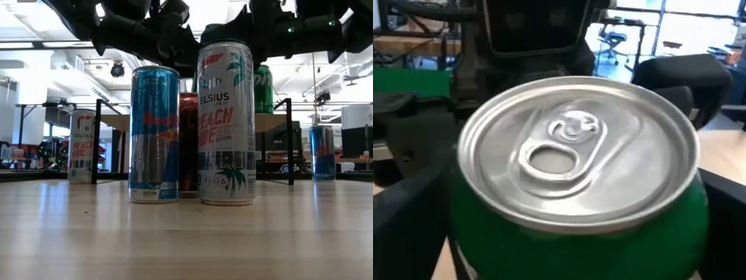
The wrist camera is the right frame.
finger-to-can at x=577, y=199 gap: 0.04 metres
